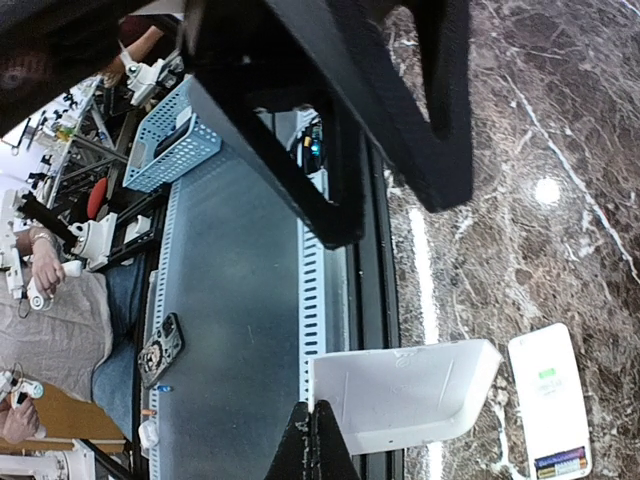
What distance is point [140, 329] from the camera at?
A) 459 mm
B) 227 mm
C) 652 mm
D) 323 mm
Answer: C
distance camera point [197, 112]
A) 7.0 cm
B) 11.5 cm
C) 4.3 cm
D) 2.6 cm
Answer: B
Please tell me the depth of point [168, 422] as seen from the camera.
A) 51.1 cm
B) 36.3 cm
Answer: A
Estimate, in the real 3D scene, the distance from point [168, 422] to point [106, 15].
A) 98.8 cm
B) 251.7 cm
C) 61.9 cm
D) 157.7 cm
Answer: C
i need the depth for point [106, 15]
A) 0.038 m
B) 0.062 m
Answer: B
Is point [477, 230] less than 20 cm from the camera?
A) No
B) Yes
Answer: A
